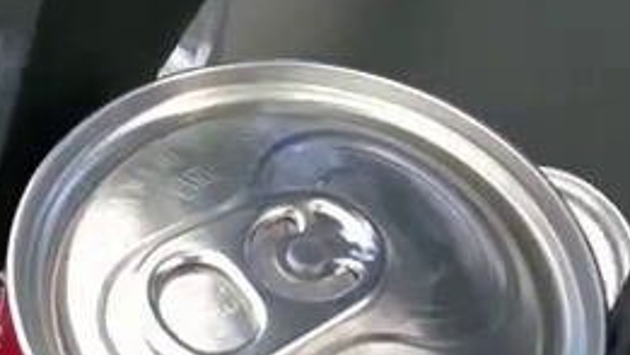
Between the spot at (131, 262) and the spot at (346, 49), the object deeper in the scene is the spot at (346, 49).
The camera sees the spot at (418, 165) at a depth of 95 mm.
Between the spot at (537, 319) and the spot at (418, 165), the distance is 22 mm.
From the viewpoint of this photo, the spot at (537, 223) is 94 mm away.
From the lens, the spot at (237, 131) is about 92 mm away.
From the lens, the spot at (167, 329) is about 77 mm away.
